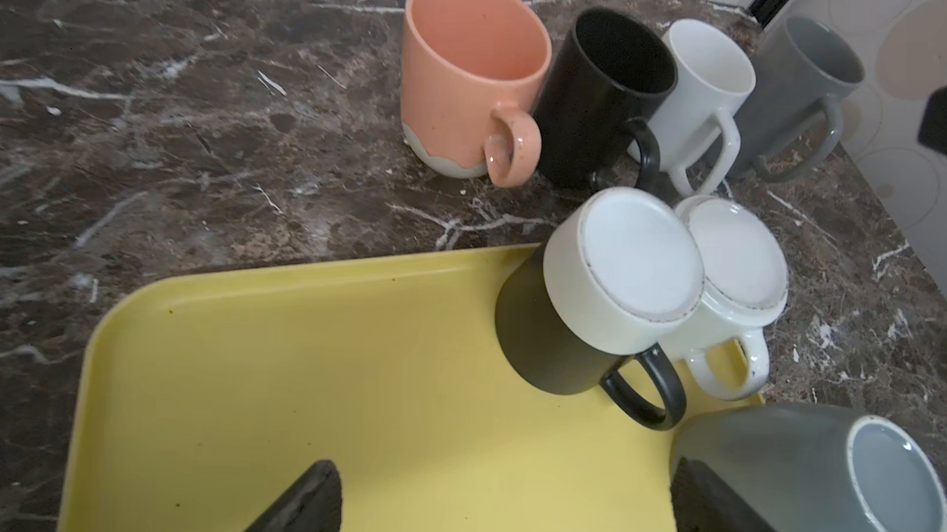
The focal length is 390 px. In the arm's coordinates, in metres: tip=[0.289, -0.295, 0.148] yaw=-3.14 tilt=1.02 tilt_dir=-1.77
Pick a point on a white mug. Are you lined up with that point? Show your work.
White mug: at (741, 253)
Where the gripper would land if lowered vertically: (425, 499)
Error right in the picture ≈ 0.161 m
Error up in the picture ≈ 0.117 m
Picture right, in the arm's axes = (cos(yaw), sin(yaw)) = (cos(-3.14), sin(-3.14)) = (-1.000, -0.002)
Picture up, in the arm's axes = (-sin(yaw), cos(yaw)) = (0.002, -1.000)
Move = error right × picture right + error up × picture up = 0.161 × (-1.000, -0.002) + 0.117 × (0.002, -1.000) = (-0.161, -0.117) m
Goal = tip + move = (0.289, -0.295) + (-0.161, -0.117) = (0.128, -0.412) m
Length of the move = √((-0.161)² + (-0.117)²) = 0.199 m
Lined up (within 0.02 m)? 0.199 ≥ 0.02, so no
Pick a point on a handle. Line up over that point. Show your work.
Handle: at (522, 158)
Where the gripper would land if lowered vertically: (425, 499)
Error right in the picture ≈ 0.029 m
Error up in the picture ≈ 0.160 m
Picture right, in the arm's axes = (cos(yaw), sin(yaw)) = (cos(-3.14), sin(-3.14)) = (-1.000, -0.002)
Picture up, in the arm's axes = (-sin(yaw), cos(yaw)) = (0.002, -1.000)
Move = error right × picture right + error up × picture up = 0.029 × (-1.000, -0.002) + 0.160 × (0.002, -1.000) = (-0.029, -0.160) m
Goal = tip + move = (0.289, -0.295) + (-0.029, -0.160) = (0.260, -0.455) m
Length of the move = √((-0.029)² + (-0.160)²) = 0.163 m
Lined up to begin with (within 0.02 m)? 0.163 ≥ 0.02, so no
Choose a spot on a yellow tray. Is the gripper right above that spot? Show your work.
Yellow tray: at (248, 373)
Where the gripper would land if lowered vertically: (425, 499)
Error right in the picture ≈ -0.096 m
Error up in the picture ≈ 0.054 m
Picture right, in the arm's axes = (cos(yaw), sin(yaw)) = (cos(-3.14), sin(-3.14)) = (-1.000, -0.002)
Picture up, in the arm's axes = (-sin(yaw), cos(yaw)) = (0.002, -1.000)
Move = error right × picture right + error up × picture up = -0.096 × (-1.000, -0.002) + 0.054 × (0.002, -1.000) = (0.096, -0.054) m
Goal = tip + move = (0.289, -0.295) + (0.096, -0.054) = (0.385, -0.349) m
Length of the move = √(0.096² + (-0.054)²) = 0.110 m
Lined up (within 0.02 m)? 0.110 ≥ 0.02, so no
